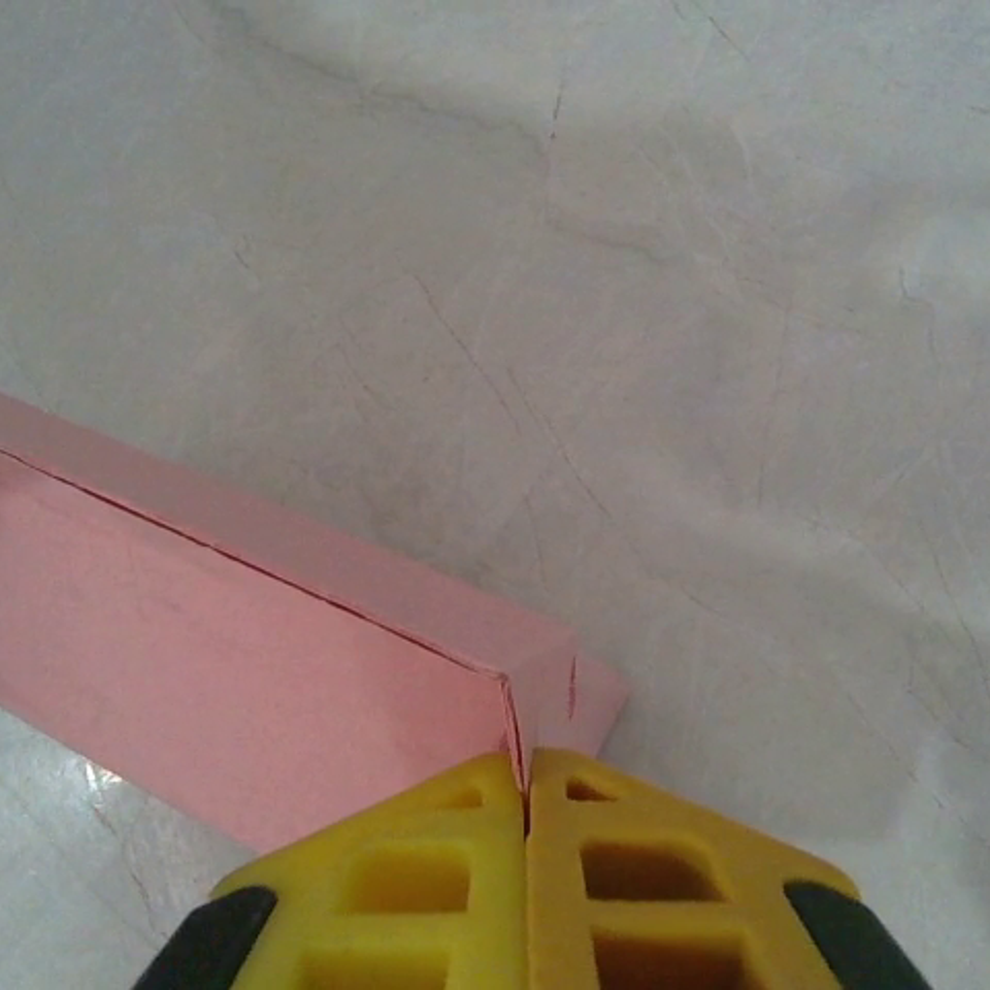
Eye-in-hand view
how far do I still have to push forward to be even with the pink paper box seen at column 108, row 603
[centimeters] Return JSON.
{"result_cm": 3.7}
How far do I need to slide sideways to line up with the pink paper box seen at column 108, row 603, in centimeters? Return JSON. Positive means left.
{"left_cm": 6.5}
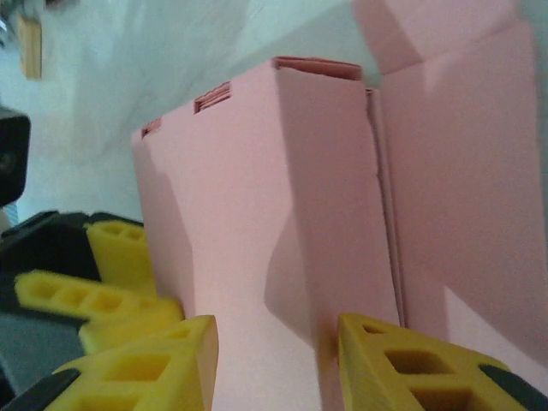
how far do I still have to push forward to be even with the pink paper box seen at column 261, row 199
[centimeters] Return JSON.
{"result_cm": 2.1}
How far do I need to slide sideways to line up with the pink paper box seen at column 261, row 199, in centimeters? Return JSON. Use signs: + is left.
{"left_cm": 0.4}
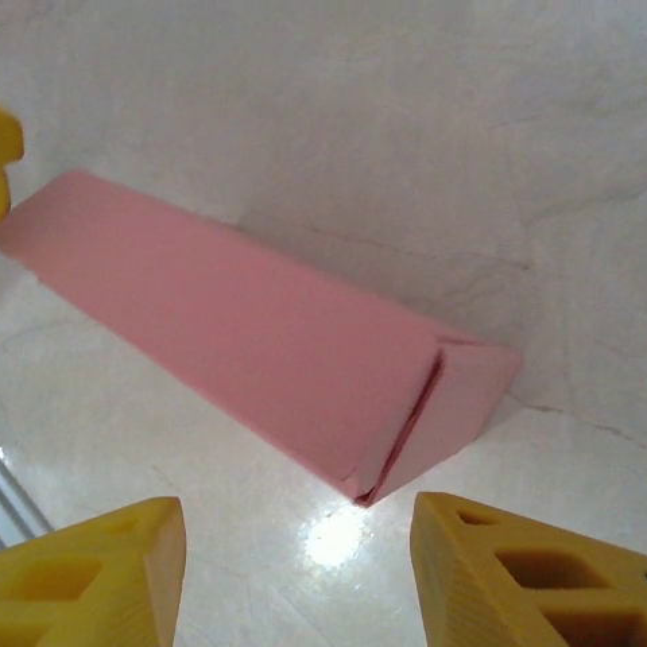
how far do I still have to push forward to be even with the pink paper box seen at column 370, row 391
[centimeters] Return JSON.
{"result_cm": 3.0}
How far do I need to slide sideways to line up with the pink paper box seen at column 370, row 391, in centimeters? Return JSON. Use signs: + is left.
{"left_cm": -1.6}
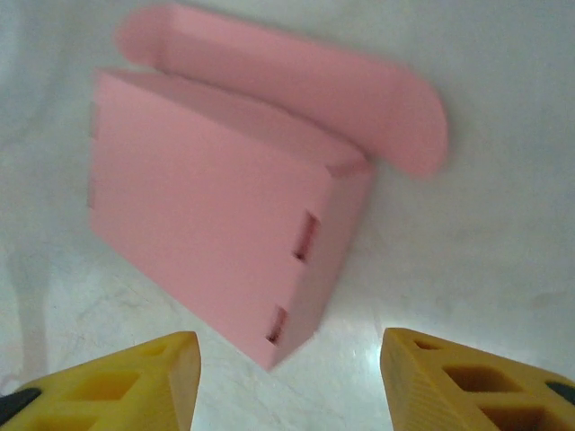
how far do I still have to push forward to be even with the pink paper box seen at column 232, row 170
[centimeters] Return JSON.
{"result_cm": 7.6}
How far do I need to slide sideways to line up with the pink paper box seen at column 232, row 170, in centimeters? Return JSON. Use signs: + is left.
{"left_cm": 2.4}
